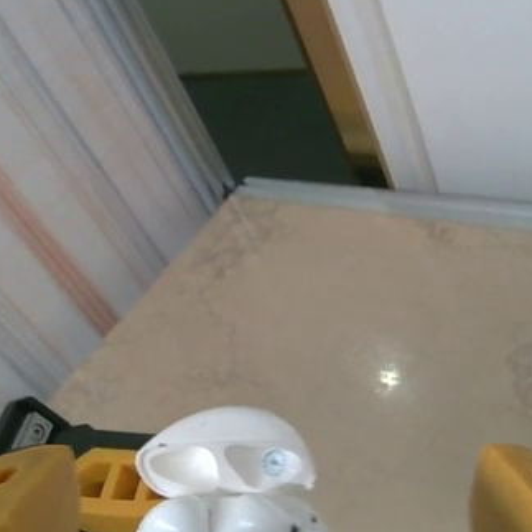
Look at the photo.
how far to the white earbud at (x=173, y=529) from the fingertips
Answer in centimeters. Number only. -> 7.2
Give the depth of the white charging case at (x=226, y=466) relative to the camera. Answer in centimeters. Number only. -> 16.1
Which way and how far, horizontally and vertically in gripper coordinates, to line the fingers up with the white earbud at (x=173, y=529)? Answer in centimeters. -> 2.4 to the left, 5.7 down
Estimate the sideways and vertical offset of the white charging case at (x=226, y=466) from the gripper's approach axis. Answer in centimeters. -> 1.2 to the left, 5.0 down
